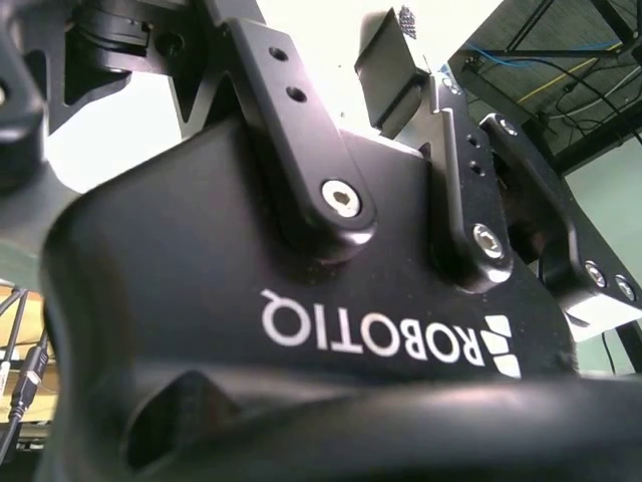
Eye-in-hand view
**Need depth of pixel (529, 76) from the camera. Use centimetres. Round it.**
136

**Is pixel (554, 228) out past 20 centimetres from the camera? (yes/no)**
No

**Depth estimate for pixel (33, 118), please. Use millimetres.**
67

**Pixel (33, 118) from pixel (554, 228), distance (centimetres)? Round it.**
13

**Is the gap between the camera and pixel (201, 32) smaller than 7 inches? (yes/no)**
Yes

